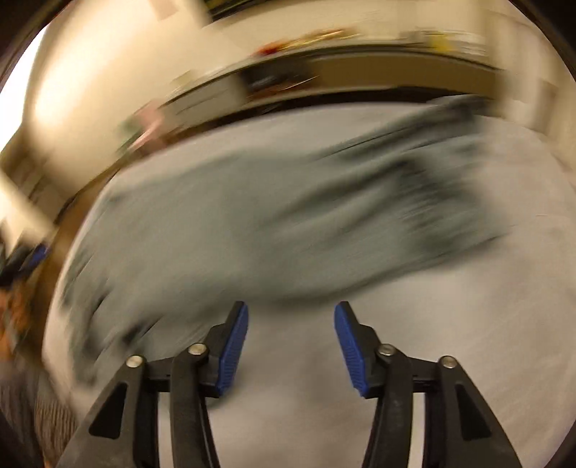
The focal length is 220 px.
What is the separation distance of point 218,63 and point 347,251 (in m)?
1.820

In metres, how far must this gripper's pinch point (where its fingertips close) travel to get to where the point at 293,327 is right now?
0.064

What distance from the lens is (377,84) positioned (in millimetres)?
938

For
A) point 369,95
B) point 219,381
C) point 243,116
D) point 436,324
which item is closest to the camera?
point 219,381

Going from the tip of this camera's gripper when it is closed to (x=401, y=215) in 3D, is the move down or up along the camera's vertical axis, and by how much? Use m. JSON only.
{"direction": "up", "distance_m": 0.067}

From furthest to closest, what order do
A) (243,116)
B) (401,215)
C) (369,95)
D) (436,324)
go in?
(243,116) > (369,95) > (401,215) > (436,324)

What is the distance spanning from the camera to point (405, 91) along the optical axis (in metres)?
0.937

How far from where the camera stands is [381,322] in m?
0.164

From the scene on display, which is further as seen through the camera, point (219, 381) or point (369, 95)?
point (369, 95)

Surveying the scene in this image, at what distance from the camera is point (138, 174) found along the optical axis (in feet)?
1.700

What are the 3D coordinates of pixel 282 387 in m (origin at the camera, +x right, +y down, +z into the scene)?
(-0.006, 0.117, 0.159)

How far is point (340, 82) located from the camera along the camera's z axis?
992 mm

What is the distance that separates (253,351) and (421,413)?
0.156m

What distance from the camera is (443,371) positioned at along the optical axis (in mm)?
59

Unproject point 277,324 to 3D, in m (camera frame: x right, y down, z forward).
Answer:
(-0.011, 0.069, 0.189)

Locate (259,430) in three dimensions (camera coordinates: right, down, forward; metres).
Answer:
(-0.025, 0.158, 0.141)

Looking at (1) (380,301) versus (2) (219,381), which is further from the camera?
(1) (380,301)

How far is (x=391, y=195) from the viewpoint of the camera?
20.6cm

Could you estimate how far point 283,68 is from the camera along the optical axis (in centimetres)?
115.1

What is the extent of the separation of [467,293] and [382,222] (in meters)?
0.108

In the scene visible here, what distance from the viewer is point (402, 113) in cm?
29.7

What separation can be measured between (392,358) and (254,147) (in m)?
0.369

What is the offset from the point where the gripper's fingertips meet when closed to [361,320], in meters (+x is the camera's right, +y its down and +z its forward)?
(0.059, 0.025, 0.040)

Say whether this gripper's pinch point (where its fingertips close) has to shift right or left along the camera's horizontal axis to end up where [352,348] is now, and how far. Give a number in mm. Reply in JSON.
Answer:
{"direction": "right", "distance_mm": 26}

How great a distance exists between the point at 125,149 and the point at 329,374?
8.383 ft

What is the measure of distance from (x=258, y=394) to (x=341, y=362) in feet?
0.251

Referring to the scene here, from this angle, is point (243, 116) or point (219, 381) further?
point (243, 116)
